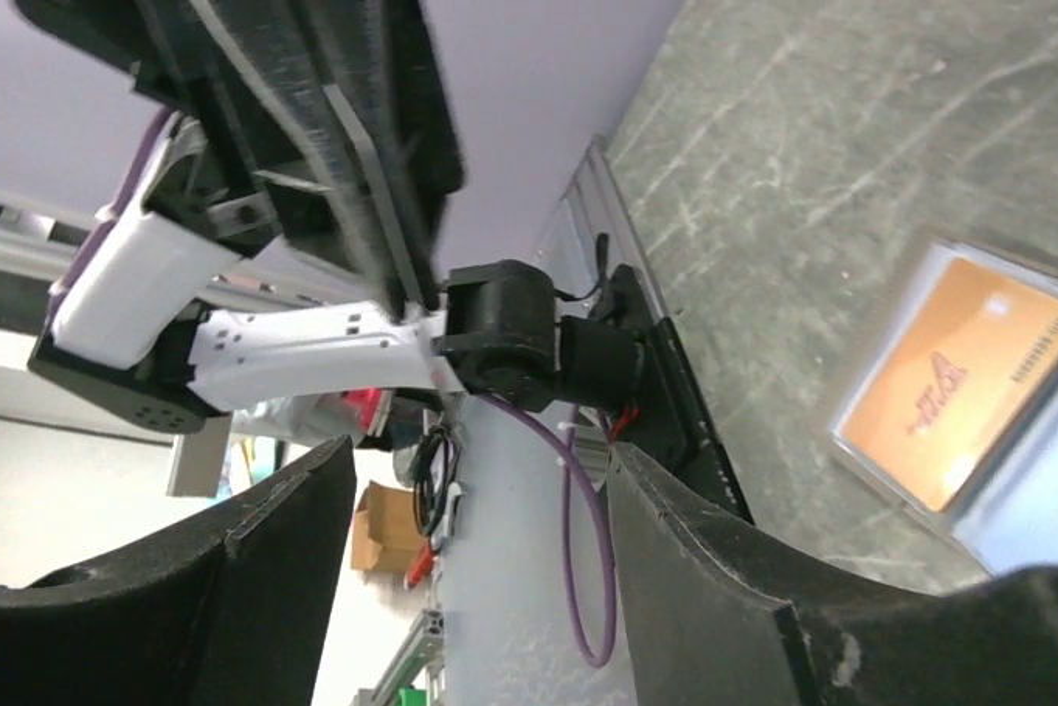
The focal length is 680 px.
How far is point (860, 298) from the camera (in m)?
0.326
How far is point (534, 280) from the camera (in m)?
0.449
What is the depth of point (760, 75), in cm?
44.4
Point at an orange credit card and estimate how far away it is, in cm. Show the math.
Pixel: (987, 340)
Edge pixels: (883, 469), (1026, 285)
Size in pixels = sqrt((1026 - 883)**2 + (469 - 285)**2) = 233 px
Real size ~ 8.4 cm
Distance = focal length * real size / size in pixels = 680 * 8.4 / 233 = 24.5 cm
